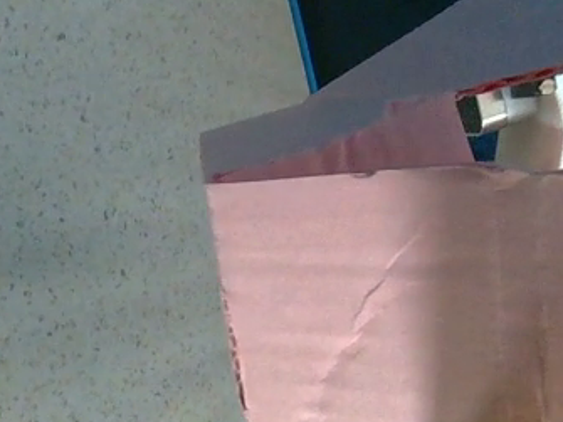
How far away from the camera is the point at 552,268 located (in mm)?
81

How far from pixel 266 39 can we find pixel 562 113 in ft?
1.43

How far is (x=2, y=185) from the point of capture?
0.934ft

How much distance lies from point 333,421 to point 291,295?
0.02 m

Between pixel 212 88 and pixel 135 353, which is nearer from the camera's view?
pixel 135 353

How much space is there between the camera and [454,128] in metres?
0.09

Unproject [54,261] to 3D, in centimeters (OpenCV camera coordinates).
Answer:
(-10.7, 2.4, 30.2)

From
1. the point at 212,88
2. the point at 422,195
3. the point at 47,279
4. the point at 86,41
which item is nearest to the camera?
the point at 422,195

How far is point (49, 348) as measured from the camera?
0.933ft

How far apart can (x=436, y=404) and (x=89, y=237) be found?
270 millimetres

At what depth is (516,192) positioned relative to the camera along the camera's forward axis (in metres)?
0.08

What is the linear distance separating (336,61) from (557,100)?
1.806 ft

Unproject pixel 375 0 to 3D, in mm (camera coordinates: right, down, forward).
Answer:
(102, -228, 750)

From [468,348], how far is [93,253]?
0.890 feet

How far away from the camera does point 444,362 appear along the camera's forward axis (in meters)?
0.09

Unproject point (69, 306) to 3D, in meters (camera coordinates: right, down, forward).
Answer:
(-0.100, 0.045, 0.303)

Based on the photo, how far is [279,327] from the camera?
0.307 ft

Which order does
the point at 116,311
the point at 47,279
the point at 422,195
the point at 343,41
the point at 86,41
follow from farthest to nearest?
the point at 343,41 → the point at 86,41 → the point at 116,311 → the point at 47,279 → the point at 422,195

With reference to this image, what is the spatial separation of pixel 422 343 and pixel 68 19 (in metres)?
0.33

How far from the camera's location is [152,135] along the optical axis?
1.343 ft

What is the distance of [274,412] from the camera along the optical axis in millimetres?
98

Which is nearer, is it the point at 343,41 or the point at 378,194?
the point at 378,194

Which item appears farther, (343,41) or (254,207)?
(343,41)
